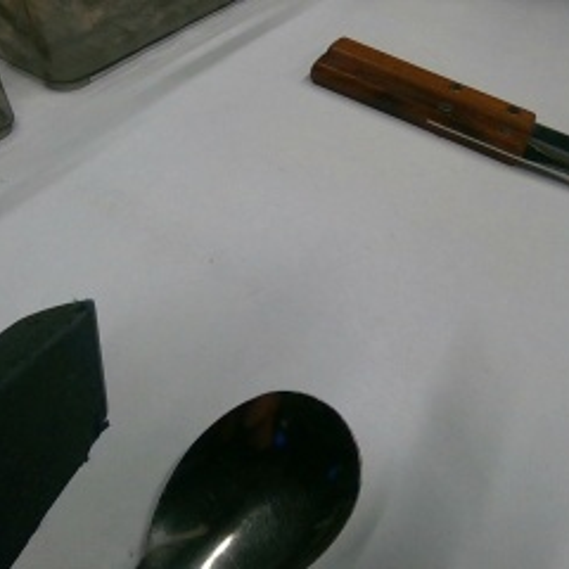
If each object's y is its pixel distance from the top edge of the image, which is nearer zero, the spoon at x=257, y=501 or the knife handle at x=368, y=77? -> the knife handle
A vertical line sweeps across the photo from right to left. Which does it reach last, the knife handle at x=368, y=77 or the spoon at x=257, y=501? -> the spoon
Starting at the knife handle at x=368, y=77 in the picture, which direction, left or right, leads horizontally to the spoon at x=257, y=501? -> left
